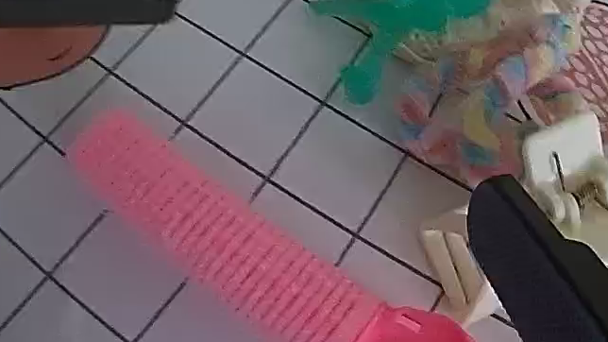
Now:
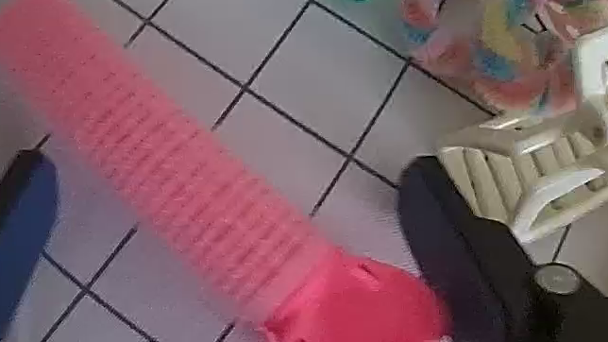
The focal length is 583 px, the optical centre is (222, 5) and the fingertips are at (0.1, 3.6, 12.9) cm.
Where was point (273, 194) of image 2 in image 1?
[322, 262]
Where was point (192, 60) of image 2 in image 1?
[222, 156]
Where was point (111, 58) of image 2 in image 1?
[160, 151]
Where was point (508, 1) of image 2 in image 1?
[486, 100]
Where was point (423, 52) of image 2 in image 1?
[417, 145]
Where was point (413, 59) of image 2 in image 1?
[410, 150]
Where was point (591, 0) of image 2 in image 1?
[563, 93]
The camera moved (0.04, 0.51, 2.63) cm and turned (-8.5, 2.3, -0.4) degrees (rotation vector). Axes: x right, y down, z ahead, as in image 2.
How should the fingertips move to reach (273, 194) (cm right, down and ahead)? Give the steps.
In image 1: (322, 262)
Lens distortion: too large to triangulate
Estimated depth ~ 10.1 cm
Right of the camera = (x - centre x) * depth / focal length = (273 - 222) * 10.1 / 583 = 0.9 cm
Down from the camera = (y - centre y) * depth / focal length = (194 - 5) * 10.1 / 583 = 3.3 cm
From the fingertips = (right, down, depth) - fingertips = (0.9, 3.3, 10.1) - (0.1, 3.6, 12.9) = (0.8, -0.3, -2.8) cm
Is that point where the fingertips would close? maybe
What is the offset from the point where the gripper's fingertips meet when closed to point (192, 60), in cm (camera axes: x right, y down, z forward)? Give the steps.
In image 1: (222, 156)
Lens distortion: small
Corrected for the turn = (222, 156) rotated by (8.5, -2.3, 0.4) degrees = (198, 66)
Parallax in x = 198 - 192 = 6 px, too small to triangulate
Estimated depth ~ 13.8 cm
Right of the camera = (x - centre x) * depth / focal length = (192 - 222) * 13.8 / 583 = -0.7 cm
Down from the camera = (y - centre y) * depth / focal length = (60 - 5) * 13.8 / 583 = 1.3 cm
From the fingertips = (right, down, depth) - fingertips = (-0.7, 1.3, 13.8) - (0.1, 3.6, 12.9) = (-0.8, -2.3, 0.9) cm
Is that point where the fingertips would close? no
